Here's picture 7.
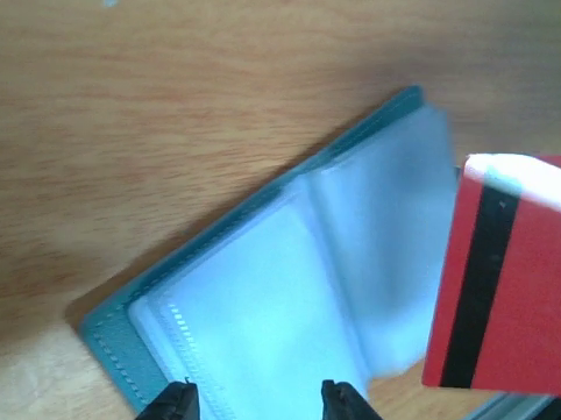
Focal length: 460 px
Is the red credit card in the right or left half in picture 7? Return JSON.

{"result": "right"}

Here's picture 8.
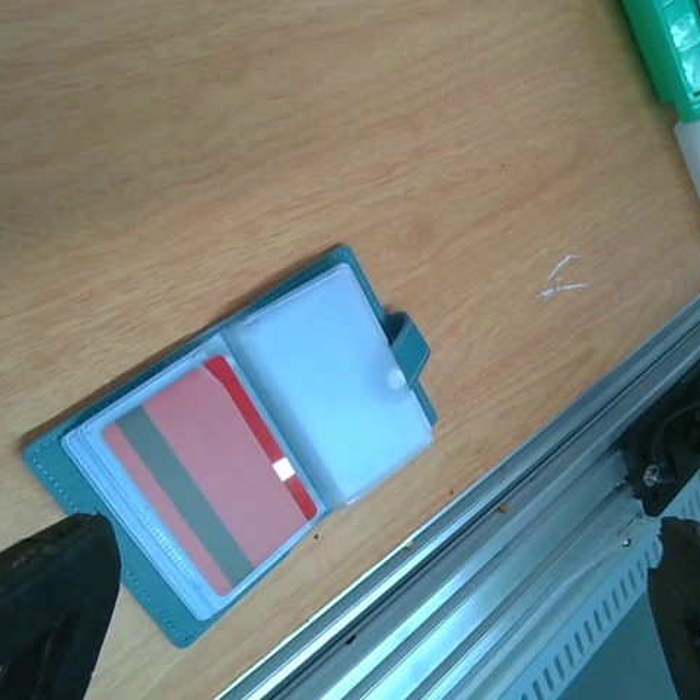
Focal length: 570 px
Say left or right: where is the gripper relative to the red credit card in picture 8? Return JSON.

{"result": "right"}

